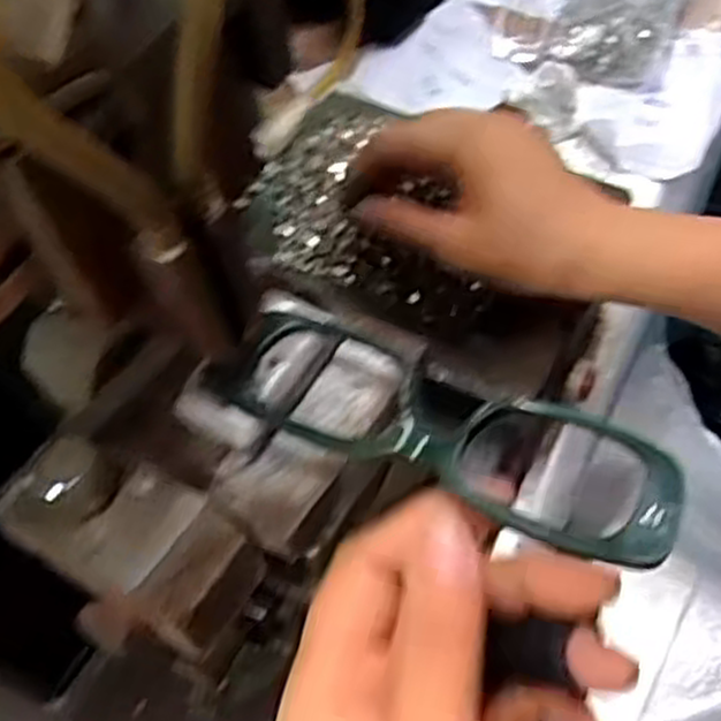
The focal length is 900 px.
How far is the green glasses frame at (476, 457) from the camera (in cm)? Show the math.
Opposite edges: (247, 347), (679, 529)
True span ≈ 13.5 cm
Span in pixels = sqrt((679 - 247)^2 + (529 - 347)^2) = 469 px
Depth = focal length * true span / span in pixels = 900 * 13.5 / 469 = 25.9 cm
